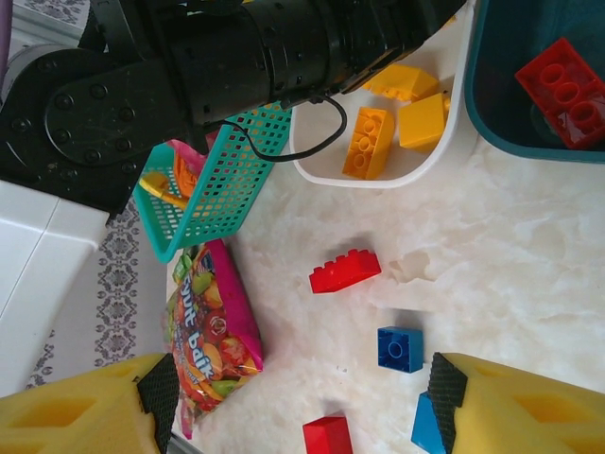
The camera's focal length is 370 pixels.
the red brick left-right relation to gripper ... right
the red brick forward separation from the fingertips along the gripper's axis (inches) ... 6.8
